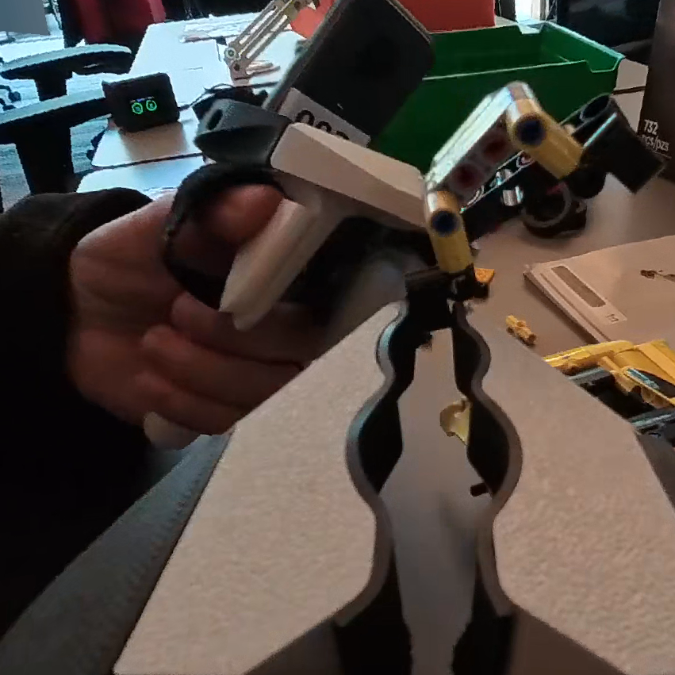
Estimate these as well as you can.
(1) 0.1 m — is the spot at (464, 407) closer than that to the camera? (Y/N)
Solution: N
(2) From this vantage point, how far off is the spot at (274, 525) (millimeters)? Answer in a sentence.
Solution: The camera sees the spot at (274, 525) at a depth of 82 mm.
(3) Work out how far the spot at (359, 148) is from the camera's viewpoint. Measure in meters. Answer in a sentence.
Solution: From the lens, the spot at (359, 148) is about 0.172 m away.
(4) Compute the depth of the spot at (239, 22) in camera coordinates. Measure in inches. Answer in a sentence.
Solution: Seen from the camera, the spot at (239, 22) lies at a depth of 65.6 in.
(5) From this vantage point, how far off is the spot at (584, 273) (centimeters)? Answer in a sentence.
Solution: From the viewpoint of this photo, the spot at (584, 273) is 42.3 cm away.
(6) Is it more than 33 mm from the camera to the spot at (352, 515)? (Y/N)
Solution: Y
